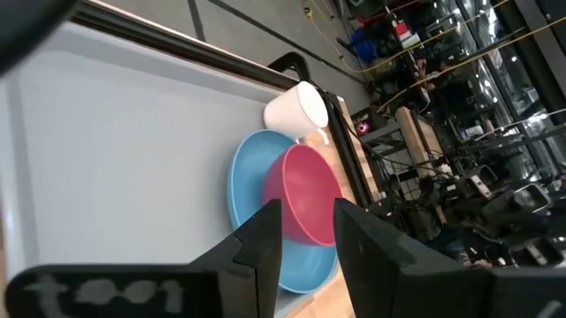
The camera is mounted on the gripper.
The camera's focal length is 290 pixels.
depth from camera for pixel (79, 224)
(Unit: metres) 0.239 m
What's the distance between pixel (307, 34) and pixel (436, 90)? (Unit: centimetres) 180.9 cm
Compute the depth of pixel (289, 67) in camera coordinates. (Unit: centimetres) 69.8 cm
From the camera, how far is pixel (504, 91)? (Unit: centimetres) 317.6 cm
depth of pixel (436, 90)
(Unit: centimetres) 366.5 cm
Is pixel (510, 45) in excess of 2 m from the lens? yep
